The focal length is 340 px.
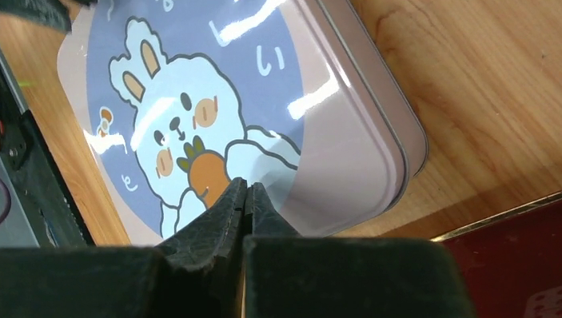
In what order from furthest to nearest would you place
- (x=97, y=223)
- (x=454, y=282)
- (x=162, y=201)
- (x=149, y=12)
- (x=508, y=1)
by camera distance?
(x=97, y=223)
(x=162, y=201)
(x=149, y=12)
(x=508, y=1)
(x=454, y=282)

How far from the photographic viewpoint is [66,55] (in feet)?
0.723

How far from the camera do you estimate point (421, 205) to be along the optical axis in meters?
0.179

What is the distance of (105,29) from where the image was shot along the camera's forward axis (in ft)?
0.634

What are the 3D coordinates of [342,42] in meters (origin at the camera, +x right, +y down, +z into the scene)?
(0.024, -0.045, 0.133)

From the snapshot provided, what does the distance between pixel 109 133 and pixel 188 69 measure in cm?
8.5

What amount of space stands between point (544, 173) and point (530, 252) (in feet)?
0.116

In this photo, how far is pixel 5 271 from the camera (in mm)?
31

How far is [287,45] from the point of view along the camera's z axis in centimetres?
13.4

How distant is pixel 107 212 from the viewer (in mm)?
347

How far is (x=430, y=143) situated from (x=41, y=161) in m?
0.438

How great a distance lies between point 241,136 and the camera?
15.7 cm

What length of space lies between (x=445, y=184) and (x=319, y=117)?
80 mm

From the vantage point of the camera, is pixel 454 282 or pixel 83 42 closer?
pixel 454 282

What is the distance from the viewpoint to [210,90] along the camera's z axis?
16.1 centimetres

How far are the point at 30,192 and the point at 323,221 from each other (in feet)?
1.497

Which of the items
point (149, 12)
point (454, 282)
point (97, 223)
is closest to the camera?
point (454, 282)

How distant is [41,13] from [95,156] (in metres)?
0.099

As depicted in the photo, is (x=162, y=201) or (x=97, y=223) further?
(x=97, y=223)

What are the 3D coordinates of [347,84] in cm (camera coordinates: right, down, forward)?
(2.4, -2.8, 12.6)

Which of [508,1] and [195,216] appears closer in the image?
[508,1]

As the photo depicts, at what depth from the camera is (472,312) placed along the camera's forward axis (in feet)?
0.109

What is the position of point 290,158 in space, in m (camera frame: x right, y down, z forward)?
(0.004, 0.000, 0.145)
